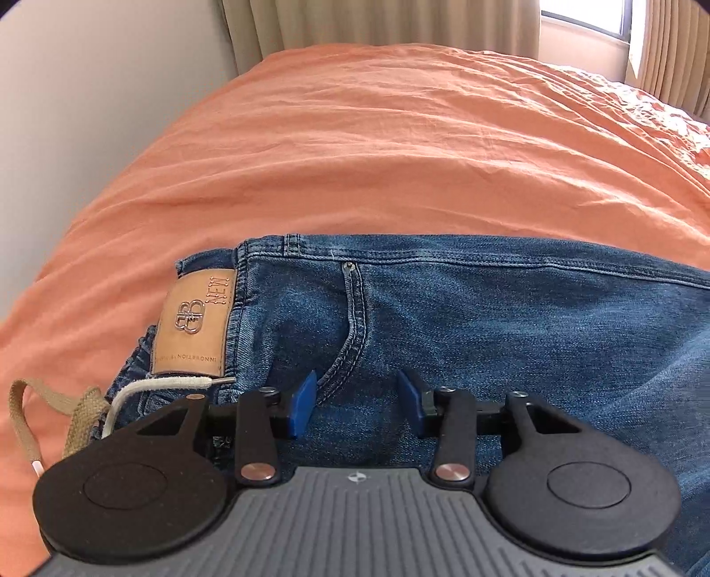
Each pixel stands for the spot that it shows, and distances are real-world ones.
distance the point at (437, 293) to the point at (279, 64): 0.68 meters
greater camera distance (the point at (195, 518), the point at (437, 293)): the point at (437, 293)
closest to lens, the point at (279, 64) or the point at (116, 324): the point at (116, 324)
